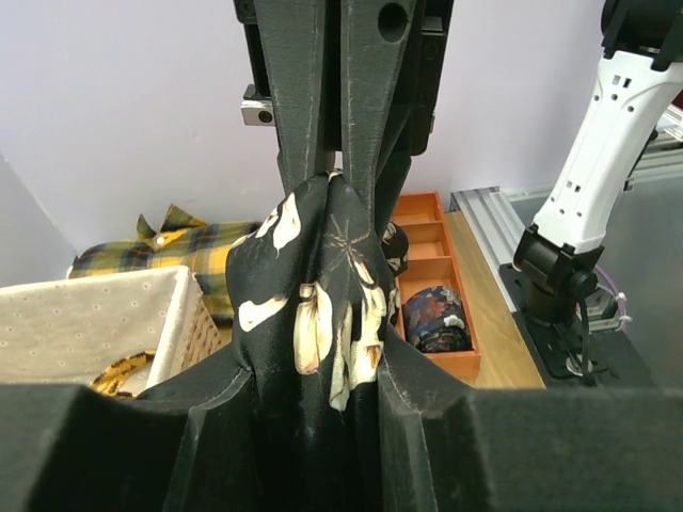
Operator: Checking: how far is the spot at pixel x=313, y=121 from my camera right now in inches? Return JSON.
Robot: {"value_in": 4.5}
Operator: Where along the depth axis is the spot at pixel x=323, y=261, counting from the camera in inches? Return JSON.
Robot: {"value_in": 3.7}
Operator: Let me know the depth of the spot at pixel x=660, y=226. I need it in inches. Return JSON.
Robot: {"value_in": 26.5}
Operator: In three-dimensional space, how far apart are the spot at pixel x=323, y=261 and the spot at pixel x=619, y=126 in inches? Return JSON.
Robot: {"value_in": 16.1}
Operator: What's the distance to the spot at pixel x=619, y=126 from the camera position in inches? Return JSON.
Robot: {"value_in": 15.1}
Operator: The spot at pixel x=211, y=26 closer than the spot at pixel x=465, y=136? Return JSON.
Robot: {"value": true}
